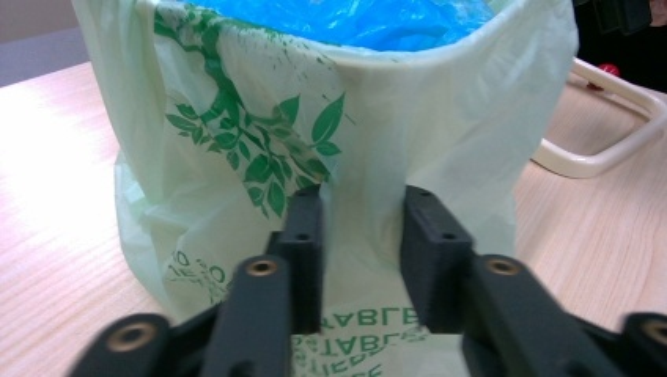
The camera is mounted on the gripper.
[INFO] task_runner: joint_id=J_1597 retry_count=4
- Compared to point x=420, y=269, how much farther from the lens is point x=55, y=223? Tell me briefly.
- 0.138 m behind.
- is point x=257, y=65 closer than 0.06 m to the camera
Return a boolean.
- False
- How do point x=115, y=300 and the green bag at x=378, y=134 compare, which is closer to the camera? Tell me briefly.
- The green bag at x=378, y=134, by the look of it.
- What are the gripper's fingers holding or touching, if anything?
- The fingers are open on either side of a fold in the pale green bag, but it isn't clear whether they are touching it.
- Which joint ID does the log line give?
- J_1597
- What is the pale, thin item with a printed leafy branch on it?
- A plastic bag
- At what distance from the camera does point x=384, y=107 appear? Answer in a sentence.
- The camera is 0.079 m from point x=384, y=107.
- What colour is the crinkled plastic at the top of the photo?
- It is bright blue.
